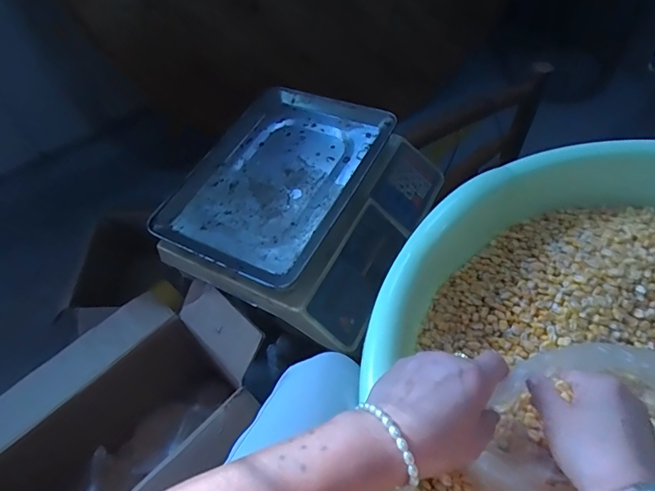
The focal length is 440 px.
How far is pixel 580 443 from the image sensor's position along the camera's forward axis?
0.285 m

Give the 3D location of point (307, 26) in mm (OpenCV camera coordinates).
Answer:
(-48, -516, 1046)

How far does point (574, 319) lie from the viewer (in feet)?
1.401

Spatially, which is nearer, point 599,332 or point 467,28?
point 599,332

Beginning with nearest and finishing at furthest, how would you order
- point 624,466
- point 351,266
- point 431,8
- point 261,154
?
point 624,466 → point 351,266 → point 261,154 → point 431,8

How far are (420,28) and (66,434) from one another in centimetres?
122.5

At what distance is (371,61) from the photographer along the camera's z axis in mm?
1184

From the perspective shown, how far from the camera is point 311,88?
3.764 feet

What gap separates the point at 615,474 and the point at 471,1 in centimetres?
130.7

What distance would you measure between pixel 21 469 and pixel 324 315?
1.627 feet

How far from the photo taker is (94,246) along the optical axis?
39.27 inches

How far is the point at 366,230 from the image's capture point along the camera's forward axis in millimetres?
611

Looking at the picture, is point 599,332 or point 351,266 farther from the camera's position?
point 351,266

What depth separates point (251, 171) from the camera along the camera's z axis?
651mm

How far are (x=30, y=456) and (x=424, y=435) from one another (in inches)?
24.75

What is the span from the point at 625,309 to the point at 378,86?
956 millimetres

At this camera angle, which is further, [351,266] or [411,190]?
[411,190]

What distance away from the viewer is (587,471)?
10.78 inches

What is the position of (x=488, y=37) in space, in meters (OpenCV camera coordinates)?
(0.482, -0.622, 1.324)

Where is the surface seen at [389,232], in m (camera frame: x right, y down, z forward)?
(0.088, -0.018, 0.629)

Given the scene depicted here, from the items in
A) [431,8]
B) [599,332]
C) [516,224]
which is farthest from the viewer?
[431,8]

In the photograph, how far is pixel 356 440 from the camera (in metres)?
0.282

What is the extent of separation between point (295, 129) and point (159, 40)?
86.2cm
